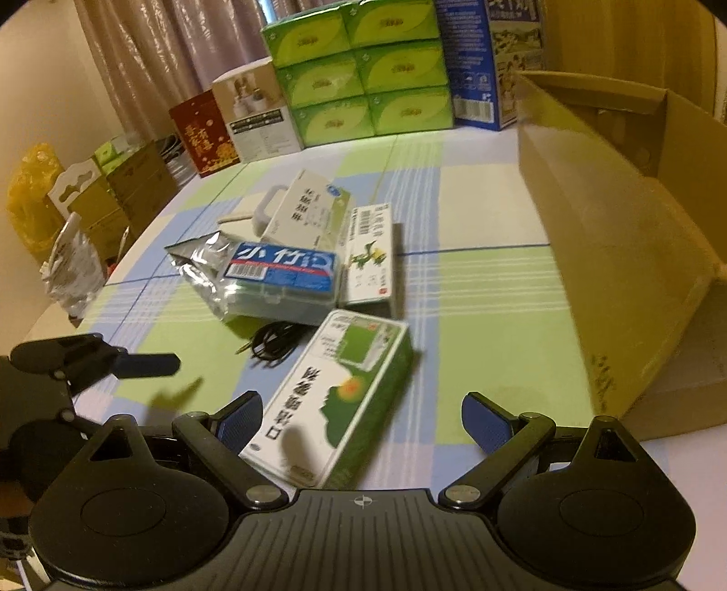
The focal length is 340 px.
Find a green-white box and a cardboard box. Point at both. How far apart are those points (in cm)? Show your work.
Green-white box: at (324, 417), depth ≈ 17.4 cm
Cardboard box: at (493, 40), depth ≈ 34.2 cm
Gap in the image plane ≈ 49.4 cm
Depth gap = 34.2 − 17.4 = 16.8 cm
Distance = √(gap in the image plane² + depth gap²) = √(49.4² + 16.8²) = 52.2 cm
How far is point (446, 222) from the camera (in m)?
0.316
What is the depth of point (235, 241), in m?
0.304
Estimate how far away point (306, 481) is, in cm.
15.2
